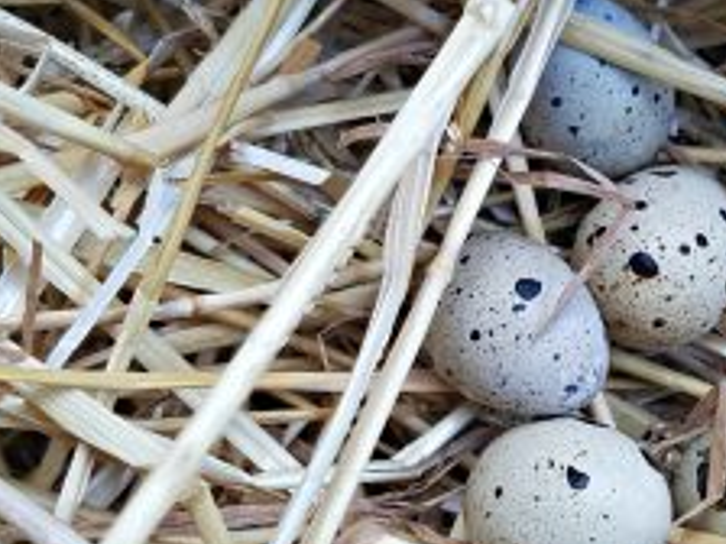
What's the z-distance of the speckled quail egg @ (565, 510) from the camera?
Approx. 37.3 cm.
